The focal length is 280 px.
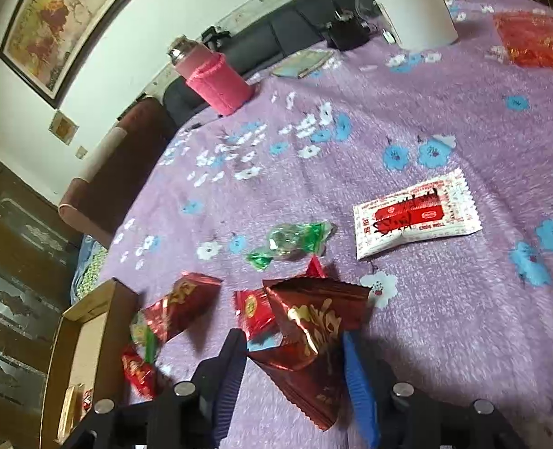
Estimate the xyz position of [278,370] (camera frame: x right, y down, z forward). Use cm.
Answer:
(0.0, 5.8, 10.1)

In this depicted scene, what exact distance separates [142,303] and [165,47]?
1.745 meters

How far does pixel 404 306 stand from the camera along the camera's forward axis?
12.4cm

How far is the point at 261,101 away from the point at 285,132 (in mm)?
174

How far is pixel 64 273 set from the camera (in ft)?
8.103

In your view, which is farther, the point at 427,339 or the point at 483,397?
the point at 427,339

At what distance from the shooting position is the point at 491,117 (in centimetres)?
15.2

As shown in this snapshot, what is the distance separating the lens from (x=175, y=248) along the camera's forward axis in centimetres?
30.2

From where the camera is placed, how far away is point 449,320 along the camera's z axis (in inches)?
4.15

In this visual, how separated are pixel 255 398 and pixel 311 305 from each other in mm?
72

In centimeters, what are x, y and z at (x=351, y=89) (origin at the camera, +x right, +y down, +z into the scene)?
(8.1, -15.5, 28.3)

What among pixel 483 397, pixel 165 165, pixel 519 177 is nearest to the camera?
pixel 483 397

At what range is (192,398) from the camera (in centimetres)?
7.0

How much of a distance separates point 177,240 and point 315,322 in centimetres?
23.5

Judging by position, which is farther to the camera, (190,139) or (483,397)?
(190,139)

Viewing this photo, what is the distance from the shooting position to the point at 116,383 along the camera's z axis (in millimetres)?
218

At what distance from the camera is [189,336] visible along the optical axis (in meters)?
0.205

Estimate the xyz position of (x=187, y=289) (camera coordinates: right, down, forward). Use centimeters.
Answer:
(-6.8, 4.8, 20.2)

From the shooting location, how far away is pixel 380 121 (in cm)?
19.0

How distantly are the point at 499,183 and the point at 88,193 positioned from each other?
4.928 ft

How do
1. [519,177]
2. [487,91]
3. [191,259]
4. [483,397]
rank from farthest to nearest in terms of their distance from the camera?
[191,259] → [487,91] → [519,177] → [483,397]

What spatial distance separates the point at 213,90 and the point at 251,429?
49.6 cm

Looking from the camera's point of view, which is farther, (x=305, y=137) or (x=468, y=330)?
(x=305, y=137)
